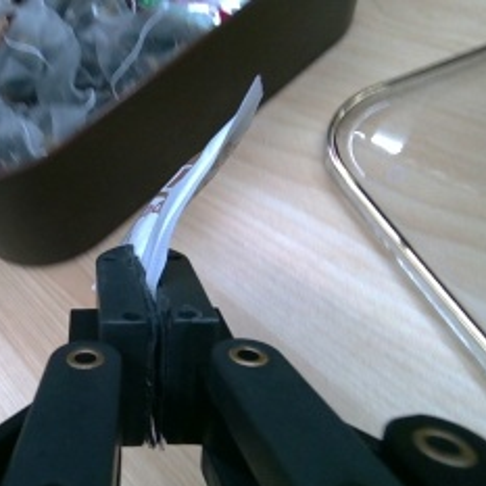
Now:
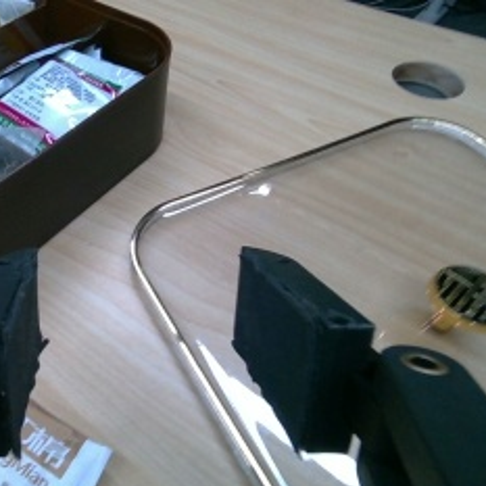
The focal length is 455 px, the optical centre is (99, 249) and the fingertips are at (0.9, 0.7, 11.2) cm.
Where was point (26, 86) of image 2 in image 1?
out of view
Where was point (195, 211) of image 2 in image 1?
[409, 99]
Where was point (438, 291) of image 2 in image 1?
out of view
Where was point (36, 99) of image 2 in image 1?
out of view
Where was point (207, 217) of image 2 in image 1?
[428, 106]
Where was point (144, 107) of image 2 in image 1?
out of view
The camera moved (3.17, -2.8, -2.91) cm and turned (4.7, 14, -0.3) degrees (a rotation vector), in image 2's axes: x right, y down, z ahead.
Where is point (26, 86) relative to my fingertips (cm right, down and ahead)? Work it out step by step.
Same point in image 1: out of view, so can't triangulate
Depth by eye ~ 26.8 cm
Right of the camera = (x - centre x) * depth / focal length = (26 - 99) * 26.8 / 455 = -4.3 cm
Down from the camera = (y - centre y) * depth / focal length = (86 - 249) * 26.8 / 455 = -9.6 cm
From the fingertips = (right, down, depth) - fingertips = (-4.3, -9.6, 26.8) - (0.9, 0.7, 11.2) = (-5.2, -10.3, 15.6) cm
Would closing now pinch that exact spot? no
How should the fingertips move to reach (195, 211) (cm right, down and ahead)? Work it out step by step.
Same point in image 1: (409, 99)
Lens distortion: small
Without the rotation = (409, 99) rotated by (-4.7, -14, 0.3) degrees = (263, 156)
Disparity in x = 263 - 195 = 68 px
Pixels from centre = 263 - 99 = 164 px
Depth = (focal length * move right - pixels from centre * move ahead) / disparity = (455 * 3.17 - 164 * (-2.91)) / 68 = (1442.35 - (-477.24)) / 68 = 1919.59 / 68 = 28.2 cm
Right of the camera = (x - centre x) * depth / focal length = (195 - 99) * 28.2 / 455 = 5.9 cm
Down from the camera = (y - centre y) * depth / focal length = (211 - 249) * 28.2 / 455 = -2.4 cm
From the fingertips = (right, down, depth) - fingertips = (5.9, -2.4, 28.2) - (0.9, 0.7, 11.2) = (5.0, -3.1, 17.0) cm
Would closing now pinch that exact spot? no
